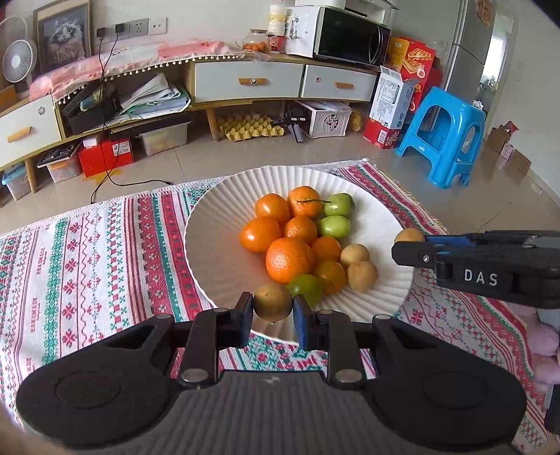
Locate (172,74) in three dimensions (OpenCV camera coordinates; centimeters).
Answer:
(-42.8, -70.9, 89.9)

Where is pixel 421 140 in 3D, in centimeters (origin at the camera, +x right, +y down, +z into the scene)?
(77.3, -51.5, 112.5)

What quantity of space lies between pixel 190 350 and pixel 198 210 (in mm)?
183

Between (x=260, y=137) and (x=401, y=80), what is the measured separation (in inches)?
30.48

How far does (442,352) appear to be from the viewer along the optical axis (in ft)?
0.201

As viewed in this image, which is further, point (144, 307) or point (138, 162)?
point (138, 162)

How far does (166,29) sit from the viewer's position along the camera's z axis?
0.806 meters

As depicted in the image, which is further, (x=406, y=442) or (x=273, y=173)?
(x=273, y=173)

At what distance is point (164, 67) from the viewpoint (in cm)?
83.0

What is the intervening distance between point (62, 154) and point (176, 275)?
971 millimetres

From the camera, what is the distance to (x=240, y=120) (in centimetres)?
119.0

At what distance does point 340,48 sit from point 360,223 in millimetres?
1087

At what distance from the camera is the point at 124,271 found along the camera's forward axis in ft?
0.713

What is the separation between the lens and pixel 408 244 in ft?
0.545

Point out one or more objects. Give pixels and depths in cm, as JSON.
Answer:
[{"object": "white fluted plate", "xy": [216, 245], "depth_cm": 22.8}, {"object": "small brownish-yellow fruit", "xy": [272, 302], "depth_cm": 14.2}]

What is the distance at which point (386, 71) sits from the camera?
103.6cm

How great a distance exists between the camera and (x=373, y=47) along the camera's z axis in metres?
0.954

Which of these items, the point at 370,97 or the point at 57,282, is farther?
the point at 370,97
